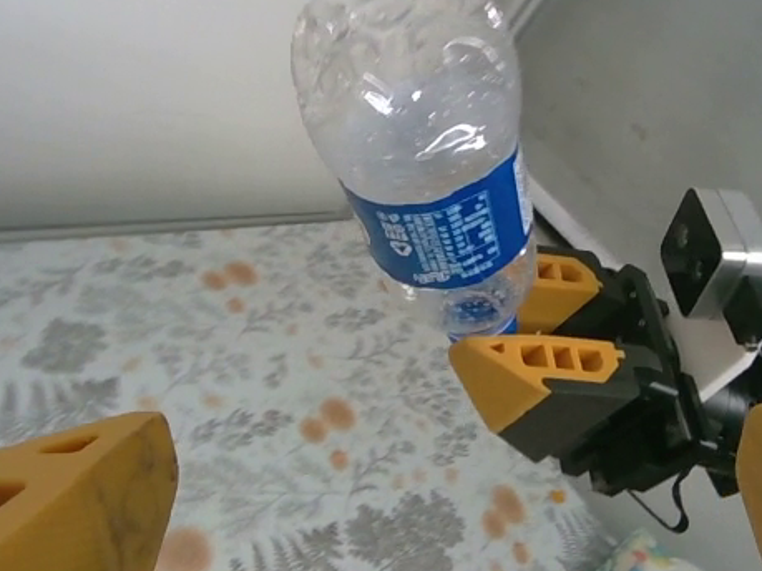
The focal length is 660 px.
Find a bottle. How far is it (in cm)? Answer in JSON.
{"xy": [404, 72], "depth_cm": 15.8}
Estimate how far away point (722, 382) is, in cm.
26.6
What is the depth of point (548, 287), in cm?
27.7
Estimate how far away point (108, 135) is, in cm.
66.2
